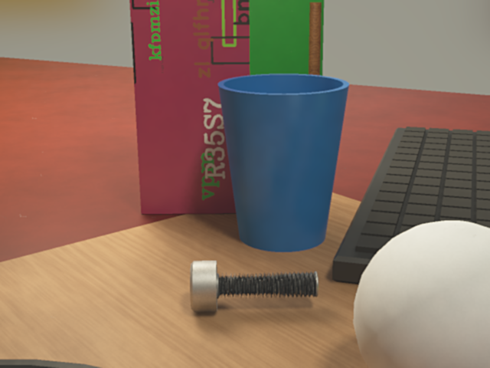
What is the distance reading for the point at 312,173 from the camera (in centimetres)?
37.6

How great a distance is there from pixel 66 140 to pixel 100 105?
17.0 centimetres

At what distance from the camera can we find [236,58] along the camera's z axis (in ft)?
1.388

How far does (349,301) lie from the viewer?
0.334 meters

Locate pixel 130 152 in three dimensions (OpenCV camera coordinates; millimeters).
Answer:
(-96, -26, 603)

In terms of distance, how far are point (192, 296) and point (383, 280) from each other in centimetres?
10.7

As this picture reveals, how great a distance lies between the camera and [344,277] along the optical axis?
350 mm

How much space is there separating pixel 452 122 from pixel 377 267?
50.3cm

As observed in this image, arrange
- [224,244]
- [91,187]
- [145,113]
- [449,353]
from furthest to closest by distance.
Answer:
[91,187] > [145,113] > [224,244] > [449,353]

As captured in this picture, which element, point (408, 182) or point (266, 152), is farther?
point (408, 182)

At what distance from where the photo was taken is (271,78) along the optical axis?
42.0 cm

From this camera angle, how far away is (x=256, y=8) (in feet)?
5.513

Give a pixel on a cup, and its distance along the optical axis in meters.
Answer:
(282, 156), 0.369 meters

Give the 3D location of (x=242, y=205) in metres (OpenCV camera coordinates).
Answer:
(-0.001, 0.012, 0.393)

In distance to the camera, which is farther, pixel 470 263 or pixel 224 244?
pixel 224 244

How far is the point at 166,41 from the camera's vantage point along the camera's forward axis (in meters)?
0.420

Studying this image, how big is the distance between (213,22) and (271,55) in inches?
51.80

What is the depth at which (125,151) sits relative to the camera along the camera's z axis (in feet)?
1.996
